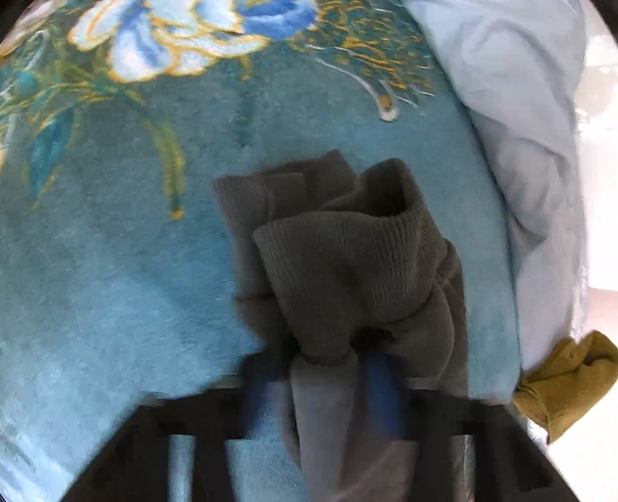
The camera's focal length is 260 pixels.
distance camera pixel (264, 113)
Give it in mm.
146
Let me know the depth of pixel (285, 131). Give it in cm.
15.1
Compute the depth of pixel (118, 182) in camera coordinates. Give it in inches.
4.4
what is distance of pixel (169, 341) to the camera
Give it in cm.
11.5
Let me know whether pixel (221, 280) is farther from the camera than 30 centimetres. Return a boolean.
False
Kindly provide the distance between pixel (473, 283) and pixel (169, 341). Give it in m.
0.247
